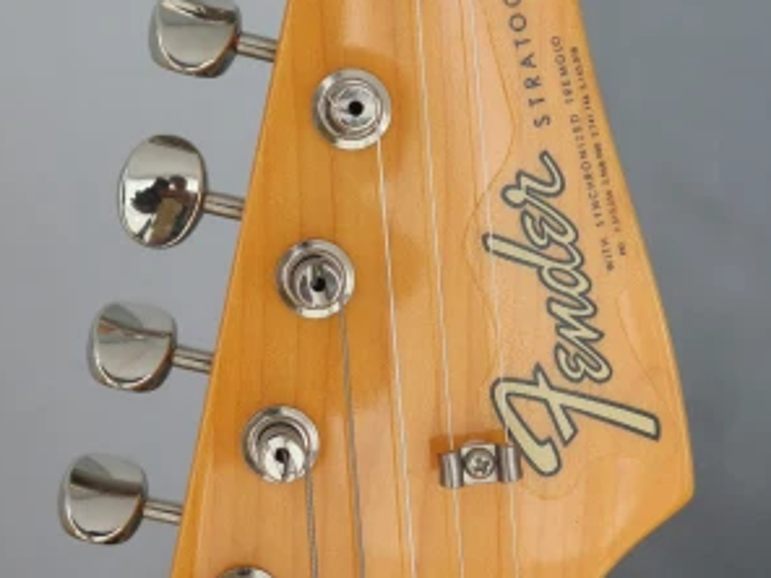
Estimate how far from the lens the fender logo at pixel [569, 329] is. 39.7 centimetres
what depth is the guitar headstock at pixel [420, 209] at 38.7 centimetres
Find the depth of the spot at [392, 384]. 39.5 centimetres
What's the depth to the spot at [233, 420]? 39.5 centimetres
